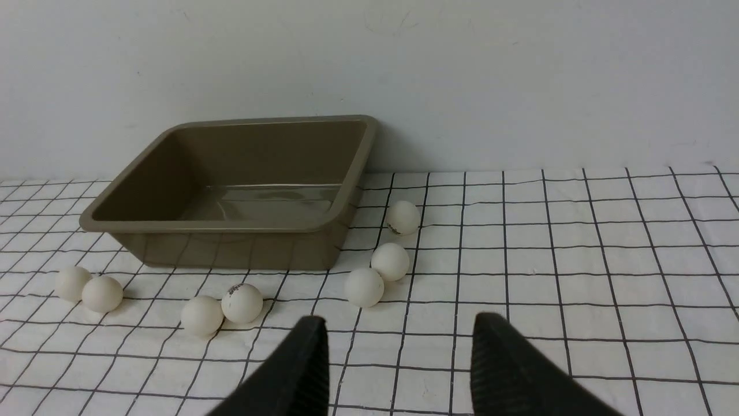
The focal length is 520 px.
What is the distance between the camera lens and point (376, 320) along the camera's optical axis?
52.2cm

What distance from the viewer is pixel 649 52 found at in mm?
563

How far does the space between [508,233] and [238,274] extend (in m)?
0.315

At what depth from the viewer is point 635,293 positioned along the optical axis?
499 millimetres

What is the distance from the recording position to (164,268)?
0.636 meters

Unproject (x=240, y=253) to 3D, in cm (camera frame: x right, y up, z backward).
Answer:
(-15.6, -4.0, -58.1)

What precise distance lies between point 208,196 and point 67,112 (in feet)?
0.844

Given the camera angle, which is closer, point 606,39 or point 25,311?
point 606,39

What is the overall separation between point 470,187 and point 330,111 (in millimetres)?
209

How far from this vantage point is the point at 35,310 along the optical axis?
2.014 feet

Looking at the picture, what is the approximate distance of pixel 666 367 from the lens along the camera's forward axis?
43.4 centimetres

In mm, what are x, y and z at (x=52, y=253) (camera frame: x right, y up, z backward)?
(-437, -49, -701)

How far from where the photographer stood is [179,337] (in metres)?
0.544

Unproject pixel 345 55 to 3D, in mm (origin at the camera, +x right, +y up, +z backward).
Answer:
(-43, 196, -636)

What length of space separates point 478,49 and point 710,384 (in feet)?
1.316

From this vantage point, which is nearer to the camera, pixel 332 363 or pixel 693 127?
pixel 332 363

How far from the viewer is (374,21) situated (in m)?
0.602

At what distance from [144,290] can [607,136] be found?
57.7 cm

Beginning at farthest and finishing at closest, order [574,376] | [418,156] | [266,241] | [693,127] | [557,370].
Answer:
[418,156]
[693,127]
[266,241]
[574,376]
[557,370]

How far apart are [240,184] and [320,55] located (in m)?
0.227

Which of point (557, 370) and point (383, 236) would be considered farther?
point (383, 236)

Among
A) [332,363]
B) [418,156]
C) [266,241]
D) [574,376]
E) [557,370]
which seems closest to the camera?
[557,370]

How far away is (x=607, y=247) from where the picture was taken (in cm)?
55.4
